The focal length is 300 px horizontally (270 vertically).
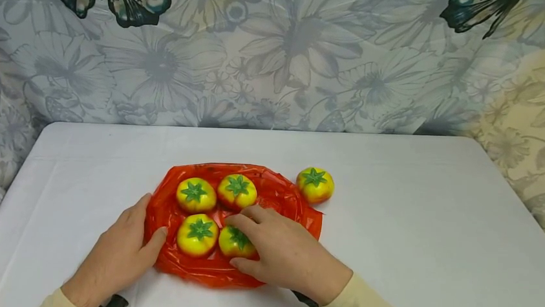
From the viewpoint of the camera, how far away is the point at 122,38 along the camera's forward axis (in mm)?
465

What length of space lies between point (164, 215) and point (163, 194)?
1.46 inches

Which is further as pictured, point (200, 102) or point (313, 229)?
point (200, 102)

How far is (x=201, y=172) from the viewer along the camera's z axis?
574 mm

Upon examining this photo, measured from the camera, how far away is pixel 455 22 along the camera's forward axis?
524 millimetres

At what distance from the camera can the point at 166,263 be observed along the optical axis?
0.436m

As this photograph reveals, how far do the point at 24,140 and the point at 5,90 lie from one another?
0.120m

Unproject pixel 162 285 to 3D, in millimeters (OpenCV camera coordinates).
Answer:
(-169, 227, 452)

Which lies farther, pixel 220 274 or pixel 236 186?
pixel 236 186

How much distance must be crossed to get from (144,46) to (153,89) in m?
0.106

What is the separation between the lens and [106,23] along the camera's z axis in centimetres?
43.5

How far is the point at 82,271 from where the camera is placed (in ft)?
1.145

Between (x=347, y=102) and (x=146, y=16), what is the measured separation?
420 millimetres

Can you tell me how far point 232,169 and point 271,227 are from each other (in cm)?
20.8

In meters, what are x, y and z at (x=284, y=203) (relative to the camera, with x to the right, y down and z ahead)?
(0.020, 0.099, 0.548)

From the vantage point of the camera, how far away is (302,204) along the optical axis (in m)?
0.530

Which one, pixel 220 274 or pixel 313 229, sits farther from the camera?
pixel 313 229

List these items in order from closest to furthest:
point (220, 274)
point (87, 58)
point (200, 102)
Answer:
point (220, 274), point (87, 58), point (200, 102)

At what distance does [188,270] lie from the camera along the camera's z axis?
43.3cm

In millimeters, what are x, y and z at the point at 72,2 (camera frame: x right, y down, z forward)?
(-293, -247, 405)

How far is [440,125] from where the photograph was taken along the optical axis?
0.818 m

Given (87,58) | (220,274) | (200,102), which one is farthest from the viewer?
(200,102)

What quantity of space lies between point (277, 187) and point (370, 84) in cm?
29.3
